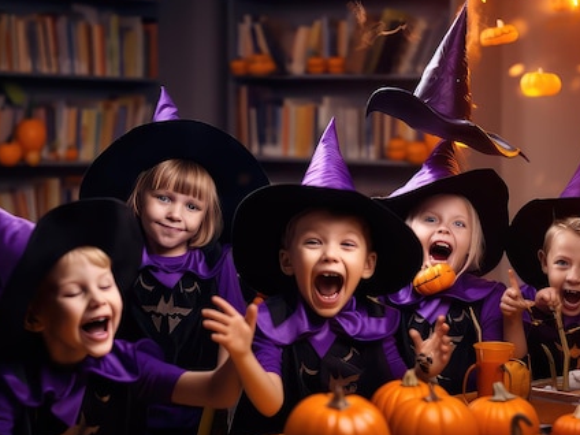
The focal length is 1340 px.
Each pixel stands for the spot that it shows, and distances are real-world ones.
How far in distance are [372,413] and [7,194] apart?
200 inches

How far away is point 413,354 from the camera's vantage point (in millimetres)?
3354

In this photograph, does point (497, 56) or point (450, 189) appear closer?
point (450, 189)

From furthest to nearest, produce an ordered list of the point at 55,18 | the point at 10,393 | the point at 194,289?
1. the point at 55,18
2. the point at 194,289
3. the point at 10,393

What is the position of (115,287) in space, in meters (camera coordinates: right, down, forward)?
(-0.37, 0.15, 2.81)

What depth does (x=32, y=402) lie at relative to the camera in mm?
2721

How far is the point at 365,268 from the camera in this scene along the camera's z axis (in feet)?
10.6

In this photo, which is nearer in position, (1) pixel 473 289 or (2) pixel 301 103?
(1) pixel 473 289

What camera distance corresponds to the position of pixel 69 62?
729 centimetres

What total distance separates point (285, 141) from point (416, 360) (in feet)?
14.9

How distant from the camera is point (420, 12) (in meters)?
7.28

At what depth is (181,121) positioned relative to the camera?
3.53 metres

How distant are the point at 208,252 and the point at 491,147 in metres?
0.81

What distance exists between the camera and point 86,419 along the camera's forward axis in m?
2.82

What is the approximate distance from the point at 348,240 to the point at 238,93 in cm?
460

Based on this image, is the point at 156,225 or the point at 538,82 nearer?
the point at 156,225

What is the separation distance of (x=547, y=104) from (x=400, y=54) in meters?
1.21

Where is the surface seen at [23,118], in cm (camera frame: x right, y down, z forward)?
(-141, -53, 713)

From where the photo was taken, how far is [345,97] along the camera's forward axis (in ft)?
24.8

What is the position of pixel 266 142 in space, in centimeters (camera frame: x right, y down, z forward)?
(-14, -42, 761)

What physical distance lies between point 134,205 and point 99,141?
3.94m

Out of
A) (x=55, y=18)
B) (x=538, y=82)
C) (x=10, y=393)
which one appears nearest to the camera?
(x=10, y=393)

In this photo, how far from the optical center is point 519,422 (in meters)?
2.38
